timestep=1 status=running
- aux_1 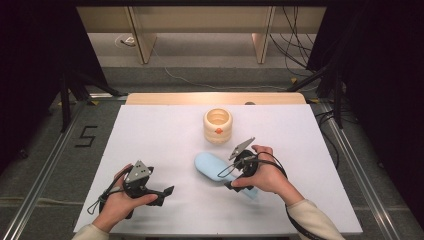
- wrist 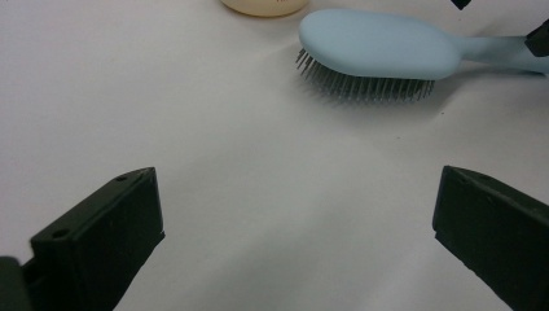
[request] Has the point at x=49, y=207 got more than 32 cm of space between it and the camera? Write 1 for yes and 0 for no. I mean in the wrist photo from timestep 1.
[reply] 0
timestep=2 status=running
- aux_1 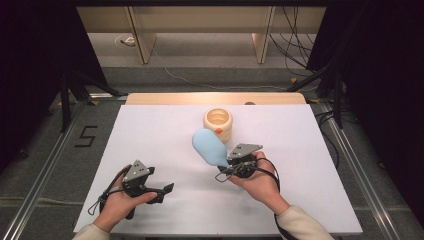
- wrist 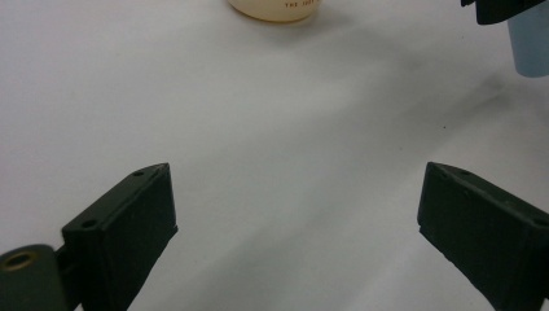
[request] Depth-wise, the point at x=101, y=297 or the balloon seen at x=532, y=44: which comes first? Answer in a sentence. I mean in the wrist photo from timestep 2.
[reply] Of the point at x=101, y=297 and the balloon seen at x=532, y=44, nearest the camera position is the point at x=101, y=297.
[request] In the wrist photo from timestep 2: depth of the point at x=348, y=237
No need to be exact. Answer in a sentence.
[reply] The depth of the point at x=348, y=237 is 15 cm.
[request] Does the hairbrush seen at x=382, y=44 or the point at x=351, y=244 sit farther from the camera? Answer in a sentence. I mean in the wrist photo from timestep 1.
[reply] Of the hairbrush seen at x=382, y=44 and the point at x=351, y=244, the one farther from the camera is the hairbrush seen at x=382, y=44.
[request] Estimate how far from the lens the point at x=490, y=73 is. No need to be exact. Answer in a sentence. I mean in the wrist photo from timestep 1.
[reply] The point at x=490, y=73 sits 25 cm from the camera.
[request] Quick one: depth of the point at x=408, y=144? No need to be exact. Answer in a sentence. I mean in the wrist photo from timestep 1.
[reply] The estimated depth of the point at x=408, y=144 from the camera is 19 cm.
